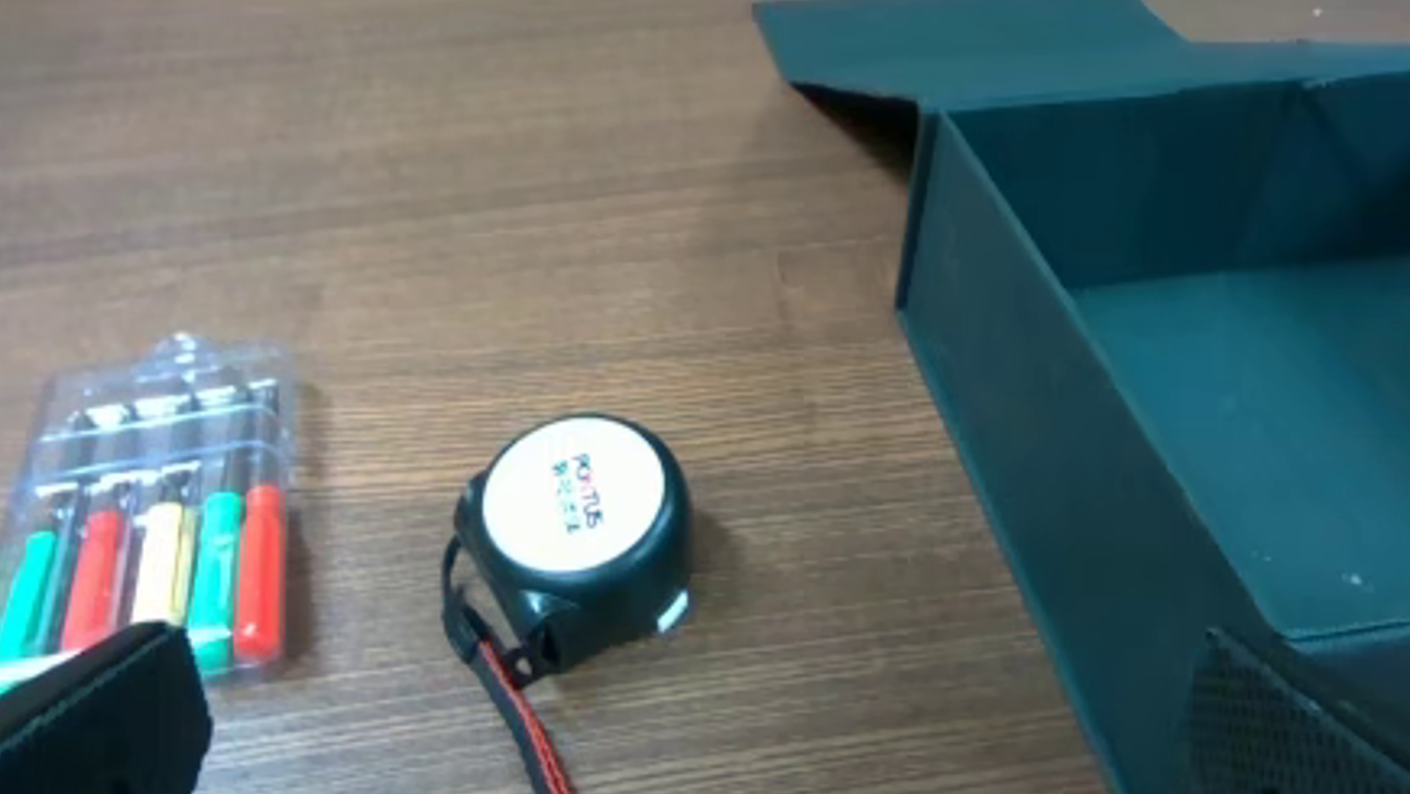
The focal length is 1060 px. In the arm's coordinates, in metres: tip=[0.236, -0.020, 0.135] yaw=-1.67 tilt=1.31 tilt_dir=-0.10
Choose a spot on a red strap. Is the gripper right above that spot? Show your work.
Red strap: pixel (542, 759)
Where the gripper would land: below the picture
Error right in the picture ≈ -0.035 m
Error up in the picture ≈ 0.060 m
Picture right, in the arm's axes = (cos(yaw), sin(yaw)) = (cos(-1.67), sin(-1.67)) = (-0.099, -0.995)
Picture up, in the arm's axes = (-sin(yaw), cos(yaw)) = (0.995, -0.099)
Move = error right × picture right + error up × picture up = -0.035 × (-0.099, -0.995) + 0.060 × (0.995, -0.099) = (0.063, 0.029) m
New position = tip + move = (0.236, -0.020) + (0.063, 0.029) = (0.299, 0.009) m
Length of the move = √(0.063² + 0.029²) = 0.069 m
Lined up (within 0.02 m)? 0.069 ≥ 0.02, so no
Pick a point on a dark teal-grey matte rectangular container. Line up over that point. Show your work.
Dark teal-grey matte rectangular container: pixel (1350, 416)
Where the gripper would land: below the picture
Error right in the picture ≈ 0.199 m
Error up in the picture ≈ 0.171 m
Picture right, in the arm's axes = (cos(yaw), sin(yaw)) = (cos(-1.67), sin(-1.67)) = (-0.099, -0.995)
Picture up, in the arm's axes = (-sin(yaw), cos(yaw)) = (0.995, -0.099)
Move = error right × picture right + error up × picture up = 0.199 × (-0.099, -0.995) + 0.171 × (0.995, -0.099) = (0.150, -0.215) m
New position = tip + move = (0.236, -0.020) + (0.150, -0.215) = (0.386, -0.235) m
Length of the move = √(0.150² + (-0.215)²) = 0.262 m
Already lined up (within 0.02 m)? 0.262 ≥ 0.02, so no
